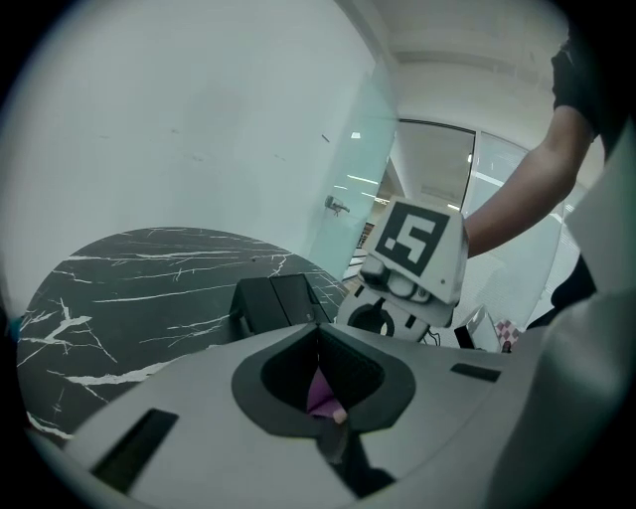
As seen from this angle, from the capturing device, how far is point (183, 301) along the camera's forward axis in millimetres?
212

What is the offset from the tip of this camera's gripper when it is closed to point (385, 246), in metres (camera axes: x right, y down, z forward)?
(0.055, -0.059, 0.020)

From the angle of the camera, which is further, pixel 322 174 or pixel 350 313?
pixel 322 174

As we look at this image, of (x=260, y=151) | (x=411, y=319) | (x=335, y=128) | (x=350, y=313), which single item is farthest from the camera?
(x=335, y=128)

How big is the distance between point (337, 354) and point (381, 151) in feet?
6.034

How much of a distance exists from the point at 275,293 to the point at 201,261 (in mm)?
291

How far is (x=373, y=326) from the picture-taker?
16.1 cm

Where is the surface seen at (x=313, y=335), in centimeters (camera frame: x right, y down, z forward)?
(-0.2, 5.7, 9.5)

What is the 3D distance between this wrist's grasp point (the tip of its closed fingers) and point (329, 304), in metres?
0.289

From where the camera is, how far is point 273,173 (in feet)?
2.385

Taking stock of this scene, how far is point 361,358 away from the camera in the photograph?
66 mm

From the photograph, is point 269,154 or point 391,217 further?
point 269,154

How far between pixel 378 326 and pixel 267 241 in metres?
0.810

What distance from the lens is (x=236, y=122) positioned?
1.575ft

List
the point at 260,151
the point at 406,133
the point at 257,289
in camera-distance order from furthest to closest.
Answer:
the point at 406,133, the point at 260,151, the point at 257,289

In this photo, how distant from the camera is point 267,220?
815 mm

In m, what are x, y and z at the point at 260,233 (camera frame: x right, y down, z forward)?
(-0.314, -0.110, 0.812)

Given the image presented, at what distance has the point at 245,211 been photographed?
70.0 centimetres

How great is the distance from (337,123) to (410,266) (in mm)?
1184

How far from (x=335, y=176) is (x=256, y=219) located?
678mm

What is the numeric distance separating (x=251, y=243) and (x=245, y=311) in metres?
0.498

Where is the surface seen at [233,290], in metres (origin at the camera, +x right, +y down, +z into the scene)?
(-0.185, 0.085, 0.302)

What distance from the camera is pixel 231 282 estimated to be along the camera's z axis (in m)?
0.325

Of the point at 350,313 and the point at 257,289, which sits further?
the point at 257,289

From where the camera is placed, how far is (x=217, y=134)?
454mm

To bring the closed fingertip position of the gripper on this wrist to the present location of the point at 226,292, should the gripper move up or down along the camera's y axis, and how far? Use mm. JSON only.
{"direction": "down", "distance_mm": 32}

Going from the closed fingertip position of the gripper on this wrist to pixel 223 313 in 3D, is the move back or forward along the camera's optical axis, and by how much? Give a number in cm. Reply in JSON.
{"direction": "forward", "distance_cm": 12.4}
